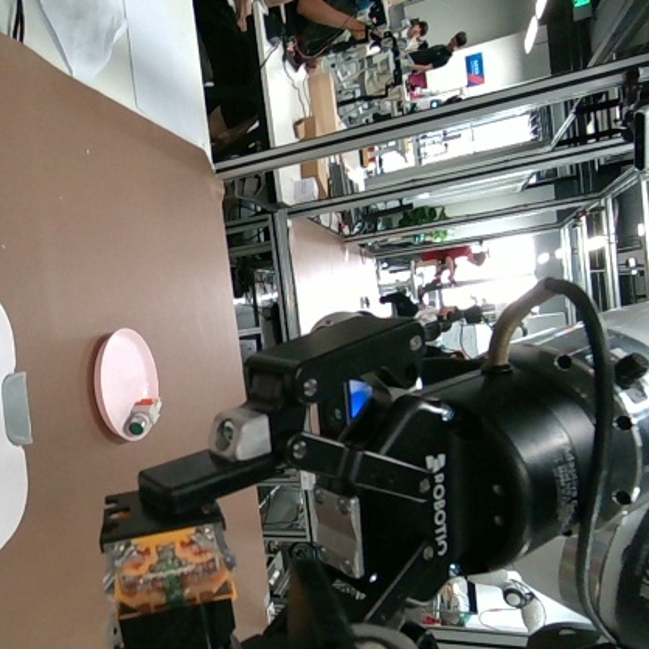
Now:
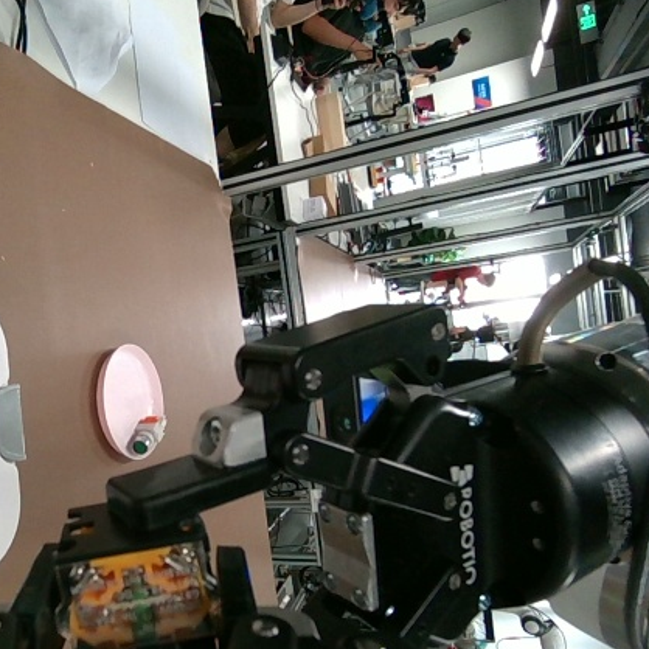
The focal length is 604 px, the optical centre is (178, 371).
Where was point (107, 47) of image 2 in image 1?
[102, 32]
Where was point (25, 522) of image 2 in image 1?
[32, 500]
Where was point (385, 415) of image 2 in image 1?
[371, 412]
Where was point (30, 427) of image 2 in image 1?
[31, 411]
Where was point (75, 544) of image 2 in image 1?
[116, 526]
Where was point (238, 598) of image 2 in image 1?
moved
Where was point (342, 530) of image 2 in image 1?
[333, 510]
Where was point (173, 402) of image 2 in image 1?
[167, 385]
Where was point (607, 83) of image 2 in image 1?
[595, 70]
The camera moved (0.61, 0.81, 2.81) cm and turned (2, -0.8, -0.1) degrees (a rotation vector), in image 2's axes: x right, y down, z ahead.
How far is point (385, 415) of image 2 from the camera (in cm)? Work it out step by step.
Match in image 1: (371, 412)
Lens distortion: small
With the camera's turn undone = (371, 412) rotated by (-2, 0.8, 0.1) degrees = (381, 434)
Shift in y = 434 − 415 = 19 px
Pixels from centre = 434 − 371 = 63 px
Depth = (focal length × move down − pixels from centre × move ahead) / shift = (604 × 0.81 − 63 × 2.81) / 19 = (489.24 − 177.03) / 19 = 312.21 / 19 = 16.4 cm
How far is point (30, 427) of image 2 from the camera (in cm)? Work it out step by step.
Match in image 1: (31, 411)
Lens distortion: small
With the camera's turn undone = (31, 411) rotated by (-2, 0.8, 0.1) degrees = (39, 432)
Shift in x = 39 − 30 = 9 px, too small to triangulate
Depth ≈ 75.0 cm
